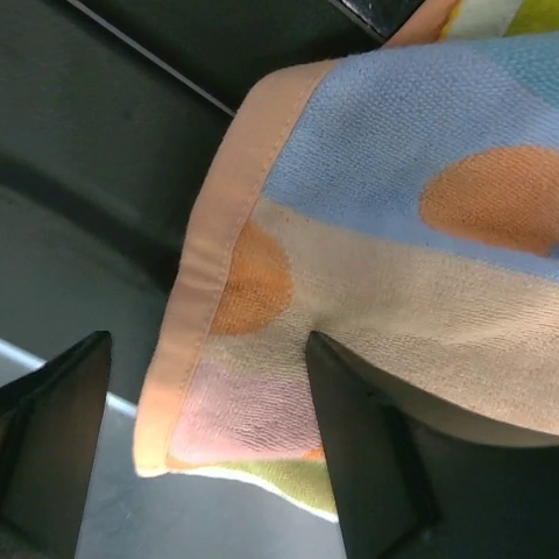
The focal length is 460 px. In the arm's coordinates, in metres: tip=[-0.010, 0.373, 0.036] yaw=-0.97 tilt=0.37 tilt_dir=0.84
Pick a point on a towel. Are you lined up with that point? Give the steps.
Towel: pixel (388, 206)
Where the gripper would land: (207, 343)
Gap right in the image ≈ 0.051 m
Gap up in the image ≈ 0.046 m
Image right, in the arm's axes = (cos(yaw), sin(yaw)) = (cos(-0.97), sin(-0.97)) = (0.565, -0.825)
Image up, in the arm's axes = (-sin(yaw), cos(yaw)) = (0.825, 0.565)
Move = gap right × image right + gap up × image up = 0.051 × (0.565, -0.825) + 0.046 × (0.825, 0.565) = (0.067, -0.016) m
Target = tip + move = (-0.010, 0.373) + (0.067, -0.016) = (0.057, 0.357) m
Length of the move = √(0.067² + (-0.016)²) = 0.069 m
Lined up (within 0.02 m)? 0.069 ≥ 0.02, so no
